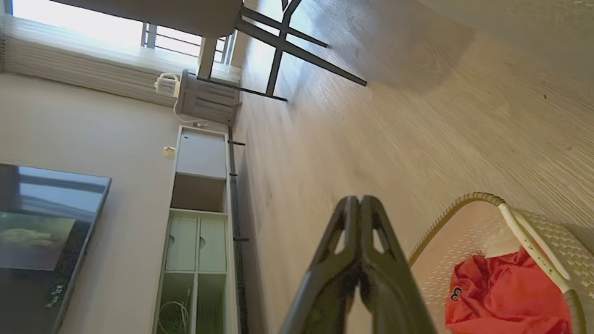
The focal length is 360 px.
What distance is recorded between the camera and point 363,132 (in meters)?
1.06

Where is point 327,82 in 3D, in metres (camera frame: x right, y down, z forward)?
(0.124, -0.342, 1.409)

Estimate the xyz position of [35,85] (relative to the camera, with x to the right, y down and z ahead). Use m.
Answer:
(-2.167, -0.687, 3.268)

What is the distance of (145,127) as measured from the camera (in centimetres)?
319.5

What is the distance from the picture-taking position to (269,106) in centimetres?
231.1

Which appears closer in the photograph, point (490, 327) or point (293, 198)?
point (490, 327)

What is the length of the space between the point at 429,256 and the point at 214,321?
5.443ft

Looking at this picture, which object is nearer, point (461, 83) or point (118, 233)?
point (461, 83)

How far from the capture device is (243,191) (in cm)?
275.3

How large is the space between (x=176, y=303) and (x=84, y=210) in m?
0.91

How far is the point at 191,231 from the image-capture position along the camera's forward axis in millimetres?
2028

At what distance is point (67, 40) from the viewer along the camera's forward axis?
314.3 cm

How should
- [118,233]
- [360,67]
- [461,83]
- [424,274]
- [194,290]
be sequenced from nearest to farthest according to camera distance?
[424,274] < [461,83] < [360,67] < [194,290] < [118,233]

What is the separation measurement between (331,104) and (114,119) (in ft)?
8.06

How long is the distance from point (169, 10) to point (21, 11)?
310.1cm

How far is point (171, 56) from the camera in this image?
3.34m

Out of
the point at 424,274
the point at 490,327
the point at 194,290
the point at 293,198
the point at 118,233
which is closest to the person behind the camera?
the point at 490,327

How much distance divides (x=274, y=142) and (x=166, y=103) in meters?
1.81

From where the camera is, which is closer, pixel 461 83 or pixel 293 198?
pixel 461 83

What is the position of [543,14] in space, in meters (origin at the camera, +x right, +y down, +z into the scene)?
(0.143, -0.089, 0.181)

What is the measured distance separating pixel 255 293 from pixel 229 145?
1143mm

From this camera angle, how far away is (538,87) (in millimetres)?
493

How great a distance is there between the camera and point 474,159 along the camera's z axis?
2.004 ft
